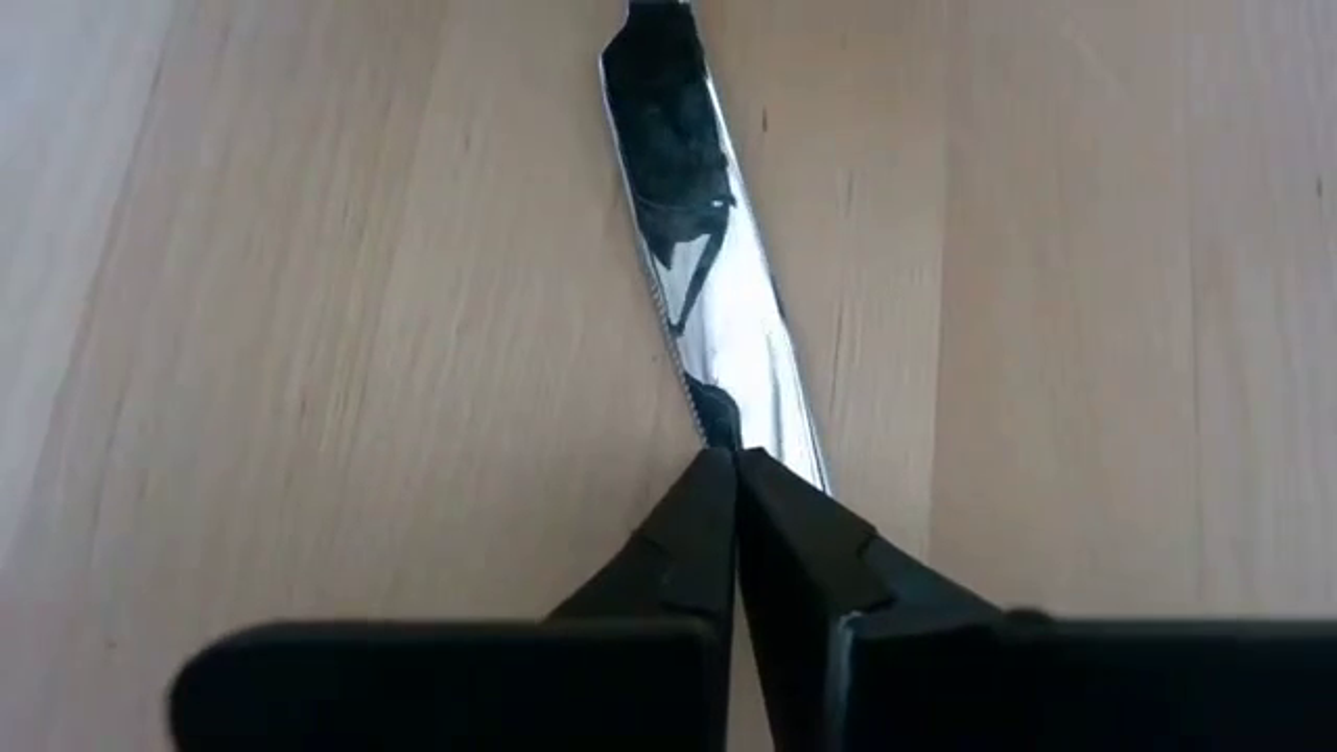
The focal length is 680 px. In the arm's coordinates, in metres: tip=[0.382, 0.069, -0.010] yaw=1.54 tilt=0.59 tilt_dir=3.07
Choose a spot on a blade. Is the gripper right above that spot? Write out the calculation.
Blade: pixel (698, 239)
Going straight down, the gripper lands at: (731, 487)
Gap right in the picture ≈ -0.006 m
Gap up in the picture ≈ 0.035 m
Picture right, in the arm's axes = (cos(yaw), sin(yaw)) = (cos(1.54), sin(1.54)) = (0.031, 1.000)
Picture up, in the arm's axes = (-sin(yaw), cos(yaw)) = (-1.000, 0.031)
Move = gap right × picture right + gap up × picture up = -0.006 × (0.031, 1.000) + 0.035 × (-1.000, 0.031) = (-0.035, -0.005) m
Target = tip + move = (0.382, 0.069) + (-0.035, -0.005) = (0.347, 0.064) m
Distance to move = √((-0.035)² + (-0.005)²) = 0.035 m
Lined up (within 0.02 m)? 0.035 ≥ 0.02, so no
